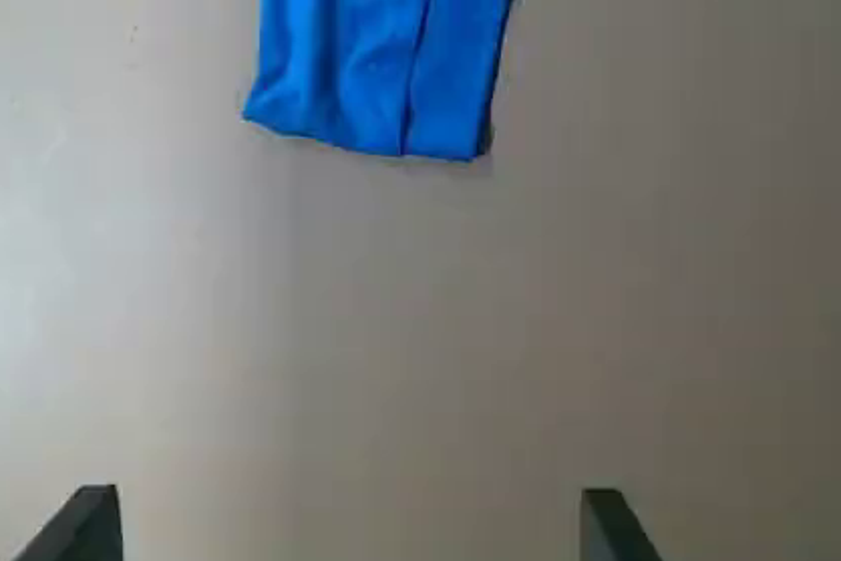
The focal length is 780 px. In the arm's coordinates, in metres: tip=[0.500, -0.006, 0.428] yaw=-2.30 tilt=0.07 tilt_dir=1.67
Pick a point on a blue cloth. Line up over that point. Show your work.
Blue cloth: at (381, 43)
Where the gripper would land: (417, 199)
Offset right in the image ≈ -0.025 m
Offset up in the image ≈ 0.113 m
Image right, in the arm's axes = (cos(yaw), sin(yaw)) = (cos(-2.30), sin(-2.30)) = (-0.666, -0.746)
Image up, in the arm's axes = (-sin(yaw), cos(yaw)) = (0.746, -0.666)
Move = offset right × image right + offset up × image up = -0.025 × (-0.666, -0.746) + 0.113 × (0.746, -0.666) = (0.101, -0.057) m
New position = tip + move = (0.500, -0.006) + (0.101, -0.057) = (0.601, -0.063) m
Distance to move = √(0.101² + (-0.057)²) = 0.116 m
Lined up already (within 0.02 m)? 0.116 ≥ 0.02, so no
